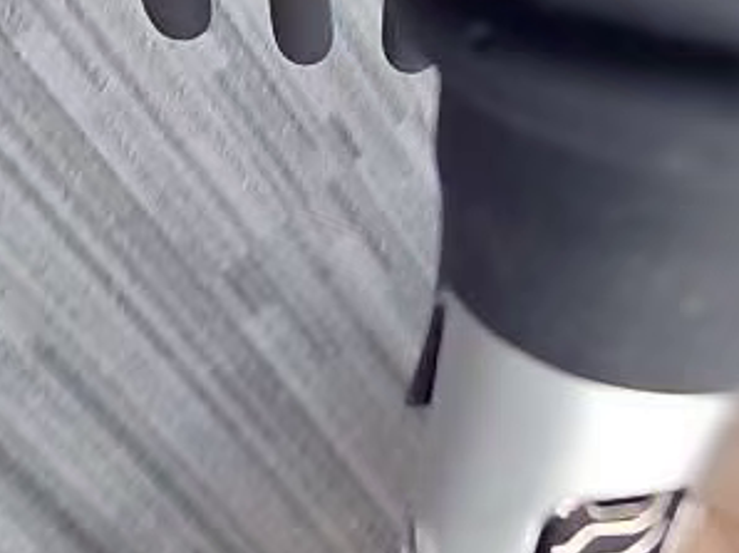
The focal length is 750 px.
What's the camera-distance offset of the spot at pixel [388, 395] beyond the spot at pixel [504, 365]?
27.6 inches.

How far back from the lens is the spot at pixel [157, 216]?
24.5 inches.

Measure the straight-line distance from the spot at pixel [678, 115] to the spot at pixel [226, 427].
26.1 inches.

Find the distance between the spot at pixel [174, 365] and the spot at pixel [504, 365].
24.2 inches.

